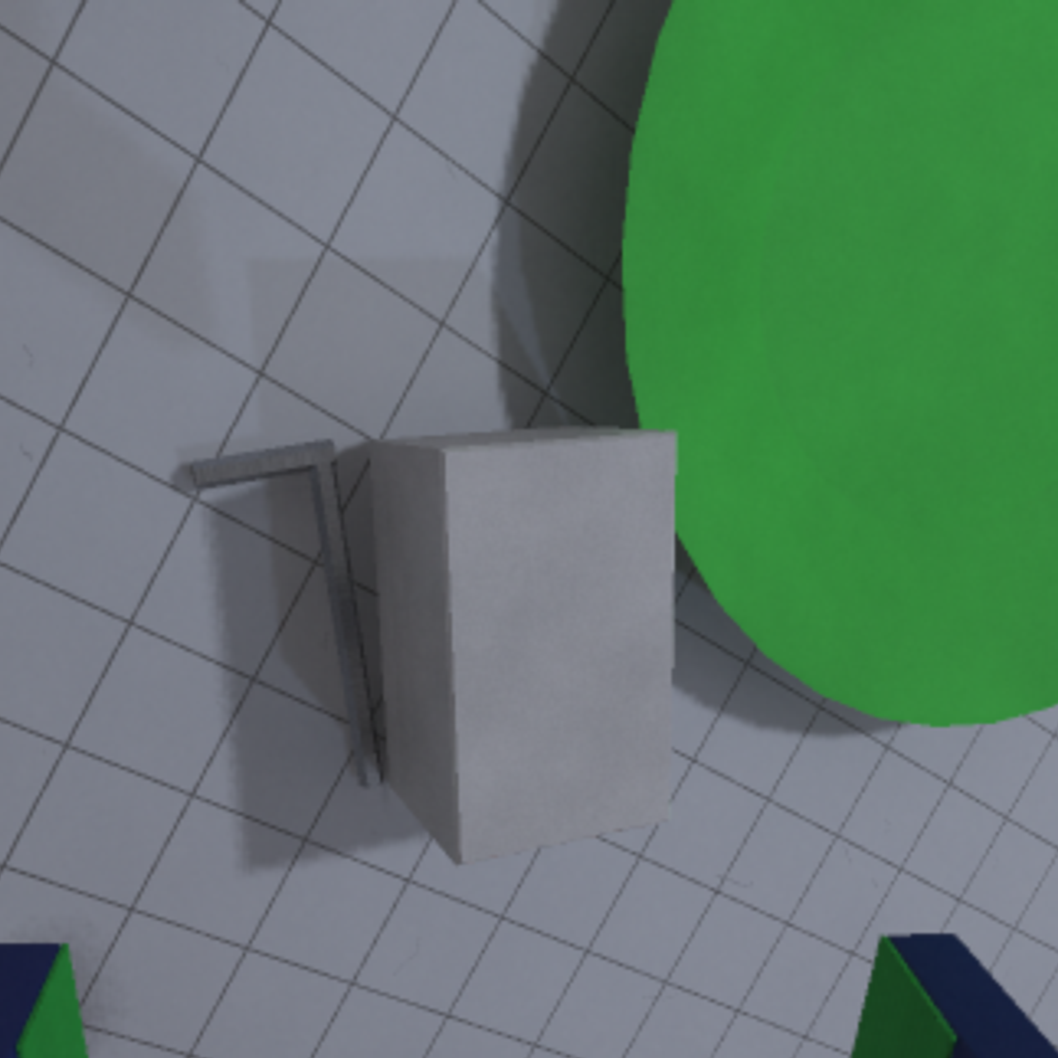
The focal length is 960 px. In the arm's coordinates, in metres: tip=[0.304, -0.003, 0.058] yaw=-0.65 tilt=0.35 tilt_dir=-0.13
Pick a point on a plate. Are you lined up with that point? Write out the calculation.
Plate: at (944, 332)
Where the gripper would land: (294, 740)
Error right in the image ≈ 0.169 m
Error up in the image ≈ 0.091 m
Image right, in the arm's axes = (cos(yaw), sin(yaw)) = (cos(-0.65), sin(-0.65)) = (0.796, -0.605)
Image up, in the arm's axes = (-sin(yaw), cos(yaw)) = (0.605, 0.796)
Move = error right × image right + error up × image up = 0.169 × (0.796, -0.605) + 0.091 × (0.605, 0.796) = (0.190, -0.030) m
Target = tip + move = (0.304, -0.003) + (0.190, -0.030) = (0.494, -0.033) m
Distance to move = √(0.190² + (-0.030)²) = 0.192 m
Lined up (within 0.02 m)? 0.192 ≥ 0.02, so no
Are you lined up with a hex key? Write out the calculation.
Hex key: at (335, 571)
Where the gripper would land: (294, 740)
Error right in the image ≈ 0.009 m
Error up in the image ≈ 0.039 m
Image right, in the arm's axes = (cos(yaw), sin(yaw)) = (cos(-0.65), sin(-0.65)) = (0.796, -0.605)
Image up, in the arm's axes = (-sin(yaw), cos(yaw)) = (0.605, 0.796)
Move = error right × image right + error up × image up = 0.009 × (0.796, -0.605) + 0.039 × (0.605, 0.796) = (0.031, 0.026) m
Target = tip + move = (0.304, -0.003) + (0.031, 0.026) = (0.335, 0.023) m
Distance to move = √(0.031² + 0.026²) = 0.040 m
Lined up (within 0.02 m)? 0.040 ≥ 0.02, so no
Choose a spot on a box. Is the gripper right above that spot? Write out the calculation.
Box: at (525, 633)
Where the gripper would land: (294, 740)
Error right in the image ≈ 0.035 m
Error up in the image ≈ 0.032 m
Image right, in the arm's axes = (cos(yaw), sin(yaw)) = (cos(-0.65), sin(-0.65)) = (0.796, -0.605)
Image up, in the arm's axes = (-sin(yaw), cos(yaw)) = (0.605, 0.796)
Move = error right × image right + error up × image up = 0.035 × (0.796, -0.605) + 0.032 × (0.605, 0.796) = (0.047, 0.004) m
Target = tip + move = (0.304, -0.003) + (0.047, 0.004) = (0.351, 0.001) m
Distance to move = √(0.047² + 0.004²) = 0.047 m
Lined up (within 0.02 m)? 0.047 ≥ 0.02, so no
